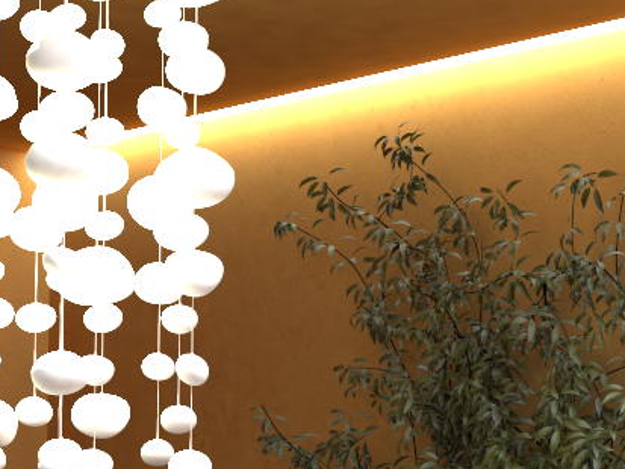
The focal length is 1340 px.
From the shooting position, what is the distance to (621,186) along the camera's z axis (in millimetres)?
5120

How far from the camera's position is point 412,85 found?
597 cm

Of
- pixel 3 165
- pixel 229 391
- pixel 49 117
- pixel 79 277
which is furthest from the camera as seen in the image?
pixel 3 165

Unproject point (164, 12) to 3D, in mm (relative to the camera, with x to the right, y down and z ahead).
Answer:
(-331, -491, 3027)

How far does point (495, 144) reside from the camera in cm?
559

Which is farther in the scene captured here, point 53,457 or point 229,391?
point 229,391

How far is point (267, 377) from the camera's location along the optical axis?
21.5ft

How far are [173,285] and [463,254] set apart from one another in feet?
10.5

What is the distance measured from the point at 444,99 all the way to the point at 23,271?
3.28 metres

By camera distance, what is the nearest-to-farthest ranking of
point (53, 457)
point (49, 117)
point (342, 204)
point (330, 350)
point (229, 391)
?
point (53, 457) < point (49, 117) < point (342, 204) < point (330, 350) < point (229, 391)

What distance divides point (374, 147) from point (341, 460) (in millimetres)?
1505

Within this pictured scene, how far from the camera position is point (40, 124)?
2.77 m

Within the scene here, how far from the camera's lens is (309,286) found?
6.37 metres

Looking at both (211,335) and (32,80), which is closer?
(32,80)

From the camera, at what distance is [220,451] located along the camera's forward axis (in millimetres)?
6781

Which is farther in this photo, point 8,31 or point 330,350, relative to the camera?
point 330,350

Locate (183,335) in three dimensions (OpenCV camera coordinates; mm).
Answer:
(-682, 533, 7080)

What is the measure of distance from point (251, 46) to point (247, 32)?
0.22 meters

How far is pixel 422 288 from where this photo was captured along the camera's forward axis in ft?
19.1

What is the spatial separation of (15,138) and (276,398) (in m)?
2.33

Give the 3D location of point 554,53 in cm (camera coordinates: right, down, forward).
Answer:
(94, -70, 540)

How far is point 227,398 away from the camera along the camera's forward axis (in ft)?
22.2

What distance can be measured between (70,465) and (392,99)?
152 inches
